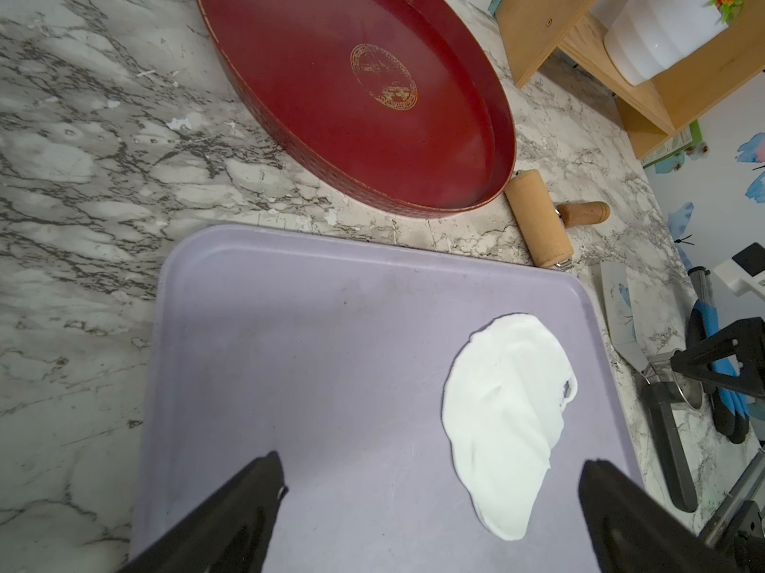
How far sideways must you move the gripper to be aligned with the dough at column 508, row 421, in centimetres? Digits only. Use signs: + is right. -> +6.4
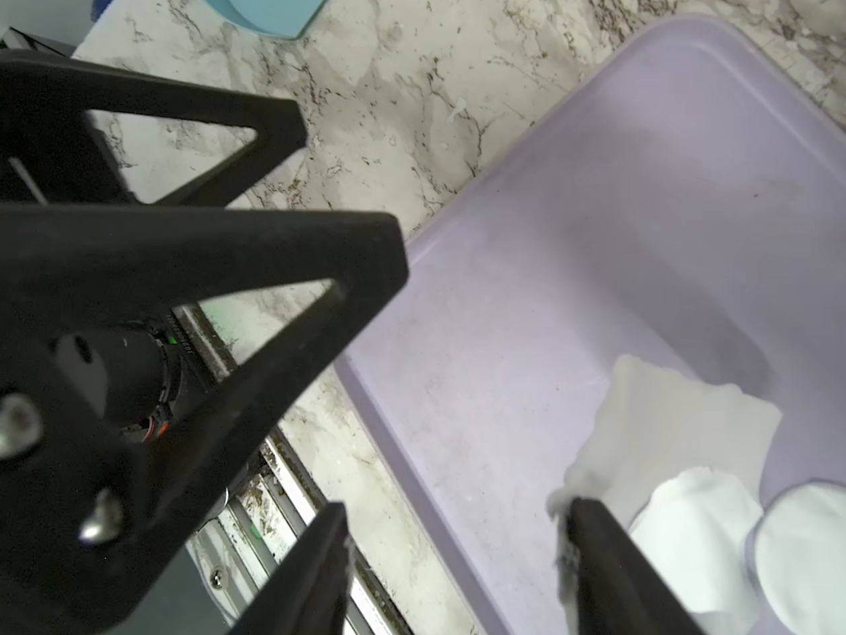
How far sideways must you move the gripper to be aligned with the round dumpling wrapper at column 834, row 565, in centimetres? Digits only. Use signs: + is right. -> +16.9
